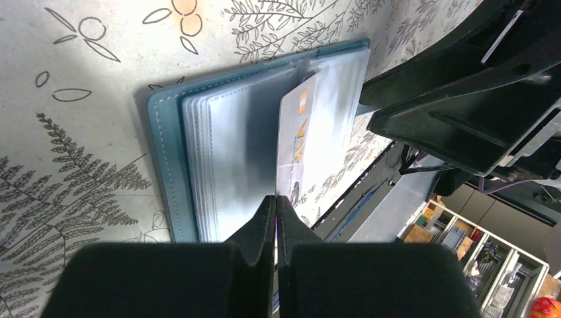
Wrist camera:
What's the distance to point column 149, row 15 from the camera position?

9.2 centimeters

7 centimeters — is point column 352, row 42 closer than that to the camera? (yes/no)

No

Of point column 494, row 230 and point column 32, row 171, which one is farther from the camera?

Point column 494, row 230

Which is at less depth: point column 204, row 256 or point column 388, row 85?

Point column 204, row 256

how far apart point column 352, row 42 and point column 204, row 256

18.2 centimeters

